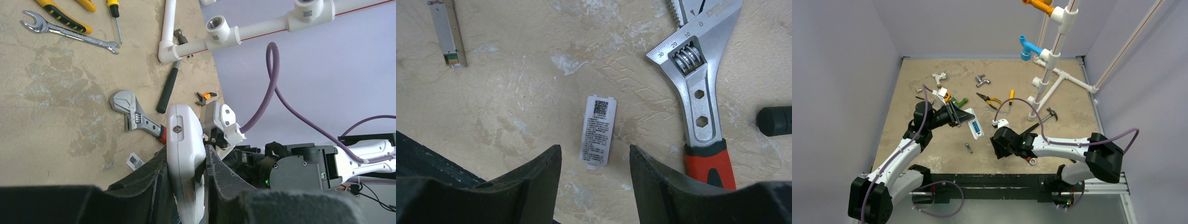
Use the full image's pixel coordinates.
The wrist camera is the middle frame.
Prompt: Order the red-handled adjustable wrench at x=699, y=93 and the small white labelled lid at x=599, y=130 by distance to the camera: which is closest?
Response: the red-handled adjustable wrench

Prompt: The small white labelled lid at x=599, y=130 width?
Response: around 0.024 m

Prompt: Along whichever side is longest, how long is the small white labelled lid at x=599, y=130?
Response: around 0.060 m

